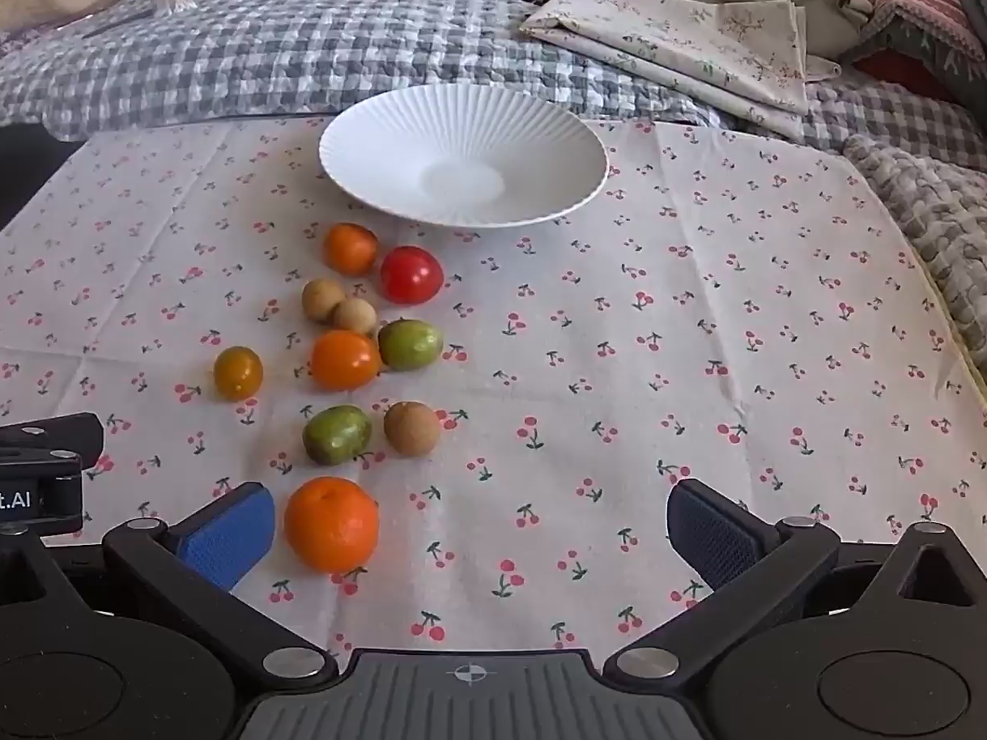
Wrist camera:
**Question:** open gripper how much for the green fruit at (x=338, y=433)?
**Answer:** Around 35 mm

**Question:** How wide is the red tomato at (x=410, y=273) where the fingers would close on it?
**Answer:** Around 39 mm

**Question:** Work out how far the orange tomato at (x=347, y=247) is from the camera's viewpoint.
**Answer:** Around 376 mm

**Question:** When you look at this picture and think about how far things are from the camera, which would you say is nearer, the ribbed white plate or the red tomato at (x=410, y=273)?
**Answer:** The red tomato

